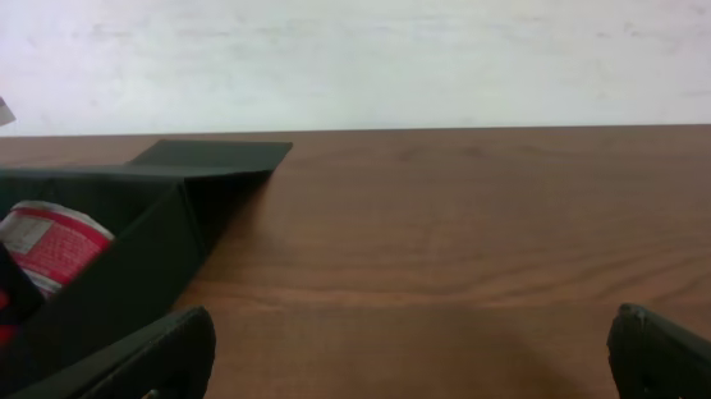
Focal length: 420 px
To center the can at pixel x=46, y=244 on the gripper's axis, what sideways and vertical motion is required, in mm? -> left 228mm, then down 72mm
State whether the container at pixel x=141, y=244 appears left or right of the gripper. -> left
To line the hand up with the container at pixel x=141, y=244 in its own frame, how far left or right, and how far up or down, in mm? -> left 187mm, then down 87mm
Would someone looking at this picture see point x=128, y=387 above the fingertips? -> no
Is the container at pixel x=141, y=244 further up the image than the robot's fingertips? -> yes
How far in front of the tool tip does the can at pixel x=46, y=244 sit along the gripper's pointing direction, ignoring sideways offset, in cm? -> 15cm
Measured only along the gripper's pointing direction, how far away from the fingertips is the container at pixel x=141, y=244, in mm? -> 172mm
